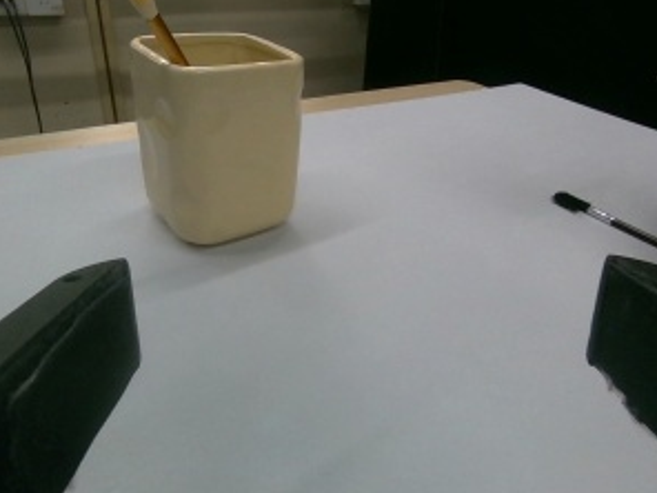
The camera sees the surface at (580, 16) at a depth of 1.141 meters.
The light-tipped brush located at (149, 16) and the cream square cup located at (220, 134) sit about 0.064 meters from each other.
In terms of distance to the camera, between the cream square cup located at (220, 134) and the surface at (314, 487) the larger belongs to the cream square cup located at (220, 134).
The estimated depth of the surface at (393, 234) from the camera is 0.334 meters.
